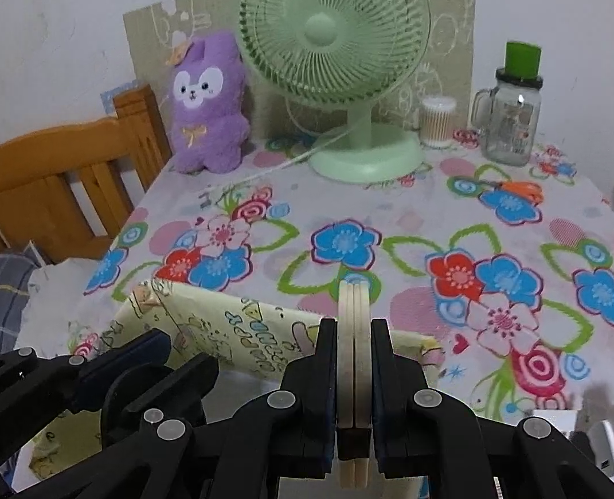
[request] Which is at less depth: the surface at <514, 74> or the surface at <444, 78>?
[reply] The surface at <514, 74>
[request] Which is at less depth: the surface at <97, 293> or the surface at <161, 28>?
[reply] The surface at <97, 293>
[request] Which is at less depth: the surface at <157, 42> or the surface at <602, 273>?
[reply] The surface at <602, 273>
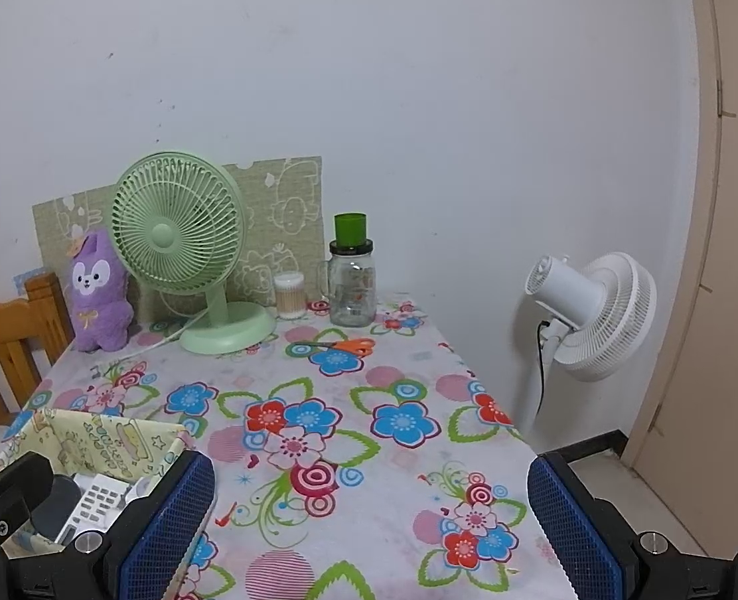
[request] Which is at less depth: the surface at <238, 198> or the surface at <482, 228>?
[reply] The surface at <238, 198>
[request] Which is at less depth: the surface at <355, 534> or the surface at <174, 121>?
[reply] The surface at <355, 534>
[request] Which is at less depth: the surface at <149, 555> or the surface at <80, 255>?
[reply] The surface at <149, 555>
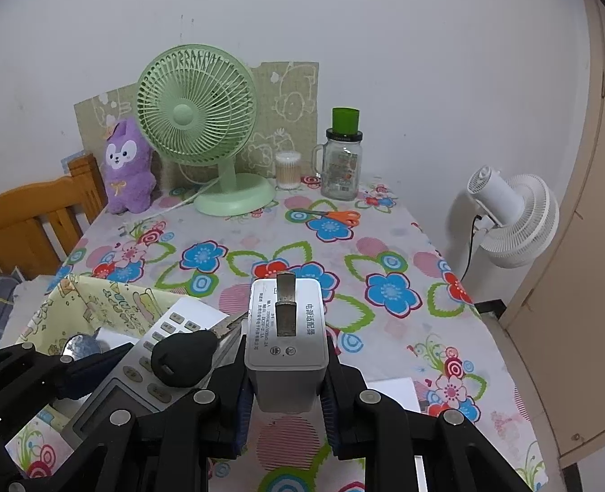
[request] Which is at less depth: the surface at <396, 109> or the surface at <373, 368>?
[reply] The surface at <373, 368>
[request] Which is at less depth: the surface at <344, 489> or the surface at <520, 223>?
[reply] The surface at <344, 489>
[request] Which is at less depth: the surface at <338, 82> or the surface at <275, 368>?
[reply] The surface at <275, 368>
